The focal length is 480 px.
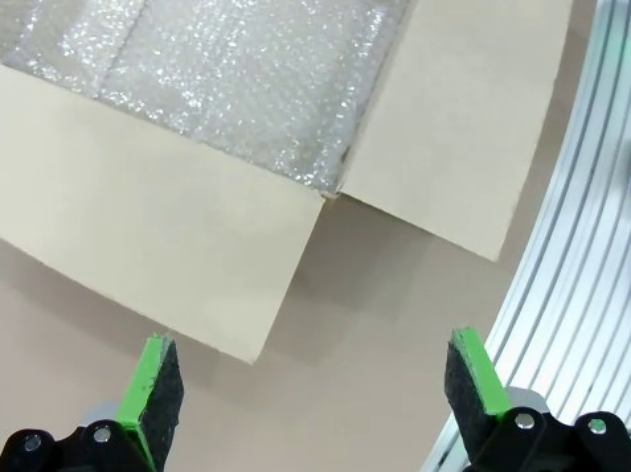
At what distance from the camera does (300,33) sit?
38.3 centimetres

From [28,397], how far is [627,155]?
75.2 centimetres

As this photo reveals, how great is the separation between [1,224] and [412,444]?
1.253 ft

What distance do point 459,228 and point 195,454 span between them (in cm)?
28.9

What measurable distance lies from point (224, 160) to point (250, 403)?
20.9 centimetres

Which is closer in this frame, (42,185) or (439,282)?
(42,185)

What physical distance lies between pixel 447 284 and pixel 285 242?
0.531 ft

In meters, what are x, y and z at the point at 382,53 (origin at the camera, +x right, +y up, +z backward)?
(0.057, 0.151, -0.376)

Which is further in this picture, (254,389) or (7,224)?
(254,389)

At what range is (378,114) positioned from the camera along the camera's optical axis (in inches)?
11.08

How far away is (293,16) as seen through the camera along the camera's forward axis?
1.258 feet

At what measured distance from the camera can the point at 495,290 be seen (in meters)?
0.389

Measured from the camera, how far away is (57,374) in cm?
38.2

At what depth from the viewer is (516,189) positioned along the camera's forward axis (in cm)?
31.0

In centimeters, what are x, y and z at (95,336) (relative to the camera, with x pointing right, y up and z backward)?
(-19.1, -9.0, -38.4)

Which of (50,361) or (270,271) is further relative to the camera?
(50,361)

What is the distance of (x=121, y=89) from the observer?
14.90 inches

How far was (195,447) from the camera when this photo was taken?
1.251 ft

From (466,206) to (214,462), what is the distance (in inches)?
11.63

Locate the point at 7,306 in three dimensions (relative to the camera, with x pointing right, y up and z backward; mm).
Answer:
(-288, -69, -383)

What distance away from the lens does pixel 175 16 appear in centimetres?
38.3
